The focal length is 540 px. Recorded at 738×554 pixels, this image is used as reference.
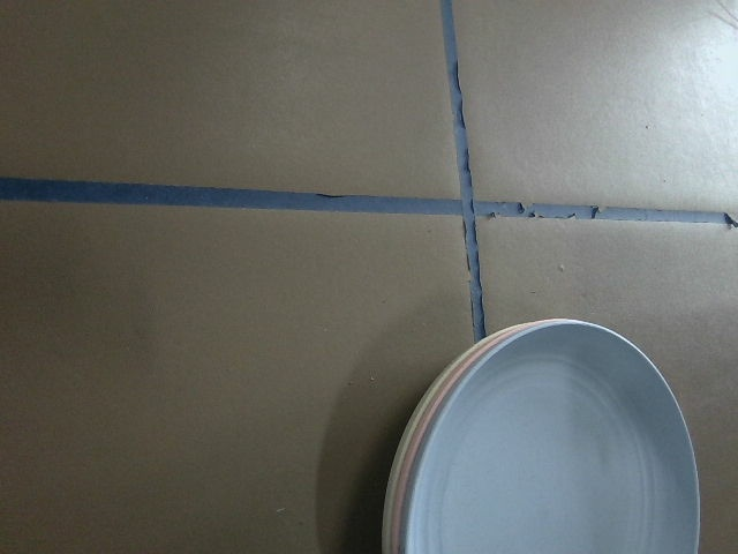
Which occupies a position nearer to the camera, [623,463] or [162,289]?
[162,289]

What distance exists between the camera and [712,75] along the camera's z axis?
500mm

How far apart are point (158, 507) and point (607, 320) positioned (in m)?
0.321

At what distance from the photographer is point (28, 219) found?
233 mm

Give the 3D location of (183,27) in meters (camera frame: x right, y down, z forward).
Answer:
(-0.095, -0.129, 0.273)

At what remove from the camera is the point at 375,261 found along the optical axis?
31.1 cm

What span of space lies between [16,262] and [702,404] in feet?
1.597

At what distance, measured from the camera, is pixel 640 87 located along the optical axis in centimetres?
44.6

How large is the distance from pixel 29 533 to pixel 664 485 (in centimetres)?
36.9

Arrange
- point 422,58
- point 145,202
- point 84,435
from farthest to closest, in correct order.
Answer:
point 422,58
point 145,202
point 84,435

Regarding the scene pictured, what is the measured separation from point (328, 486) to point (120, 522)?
0.100 metres

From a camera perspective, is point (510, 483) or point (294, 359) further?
point (510, 483)

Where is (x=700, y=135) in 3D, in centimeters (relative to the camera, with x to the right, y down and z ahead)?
(29.7, -13.0, 48.0)

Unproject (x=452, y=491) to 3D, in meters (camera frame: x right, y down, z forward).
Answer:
(0.047, 0.118, 0.301)

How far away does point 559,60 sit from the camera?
40.3 centimetres

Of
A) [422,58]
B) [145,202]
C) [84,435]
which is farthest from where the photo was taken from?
[422,58]

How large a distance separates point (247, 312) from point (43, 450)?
105 millimetres

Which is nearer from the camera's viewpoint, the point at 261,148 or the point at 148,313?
the point at 148,313

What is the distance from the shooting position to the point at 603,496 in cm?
35.2

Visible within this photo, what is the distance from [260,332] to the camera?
10.84 inches

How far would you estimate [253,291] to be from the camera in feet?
0.905

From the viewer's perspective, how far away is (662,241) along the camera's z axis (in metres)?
0.438

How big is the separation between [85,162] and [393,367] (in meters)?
0.189
